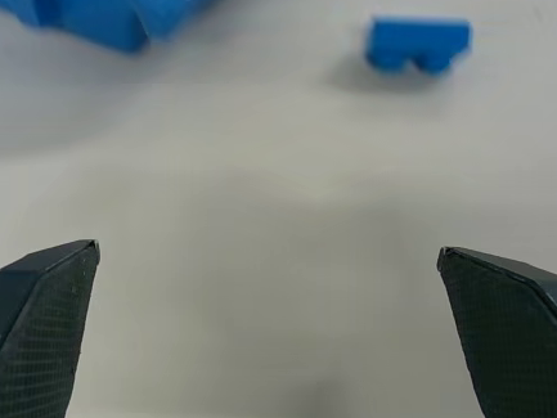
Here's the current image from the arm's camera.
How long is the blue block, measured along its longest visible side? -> I'd say 1.2 in.
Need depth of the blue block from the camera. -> The camera is 6.4 in from the blue block.
